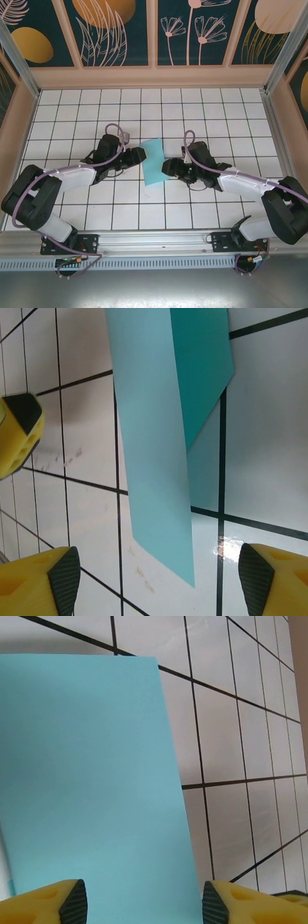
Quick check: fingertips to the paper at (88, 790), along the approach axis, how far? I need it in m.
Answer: ~0.08m.
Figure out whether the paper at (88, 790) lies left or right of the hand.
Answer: Left.
